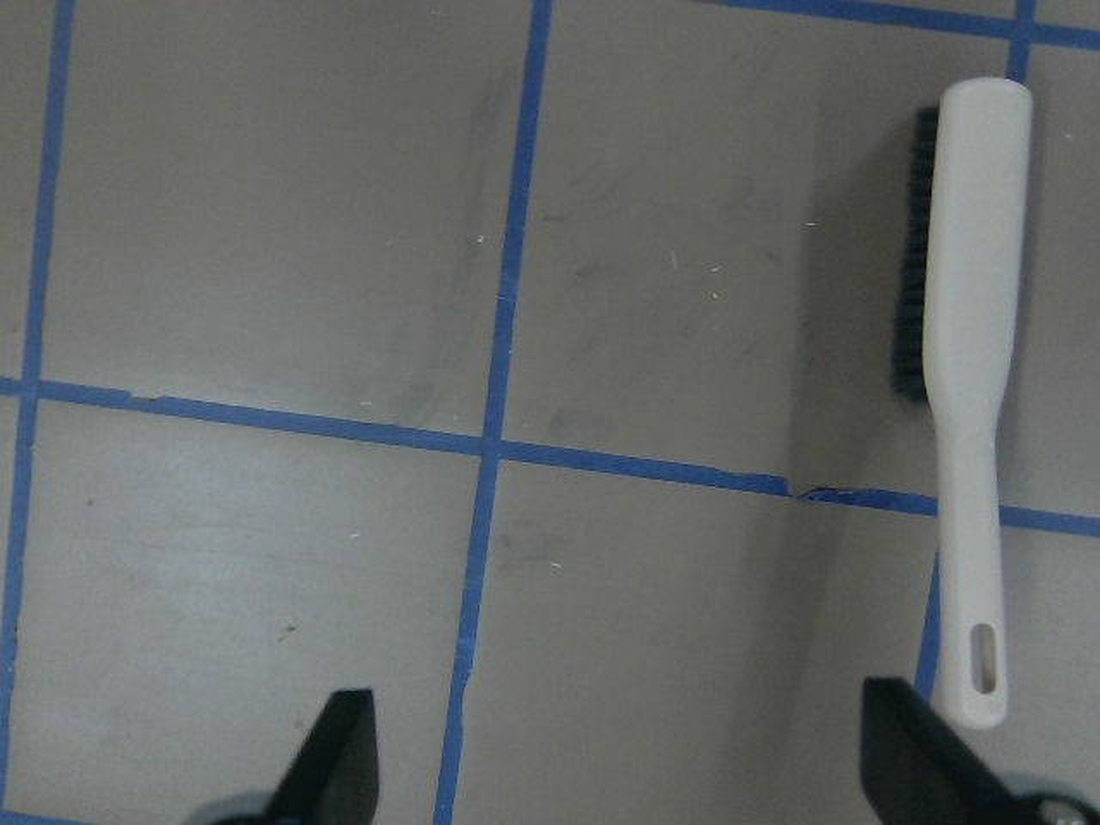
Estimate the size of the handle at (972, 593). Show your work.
Real size ≈ 12.1 cm
Edge pixels: (972, 435), (972, 727)
Size in pixels = 727 - 435 = 292 px
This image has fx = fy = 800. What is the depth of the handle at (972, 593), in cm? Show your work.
Depth = focal length × real size / size in pixels = 800 × 12.1 / 292 = 33.2 cm
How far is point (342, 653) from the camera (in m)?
0.421
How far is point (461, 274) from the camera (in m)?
0.406
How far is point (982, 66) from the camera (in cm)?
39.0
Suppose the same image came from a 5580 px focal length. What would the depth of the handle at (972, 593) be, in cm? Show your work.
Depth = focal length × real size / size in pixels = 5580 × 12.1 / 292 = 231.2 cm
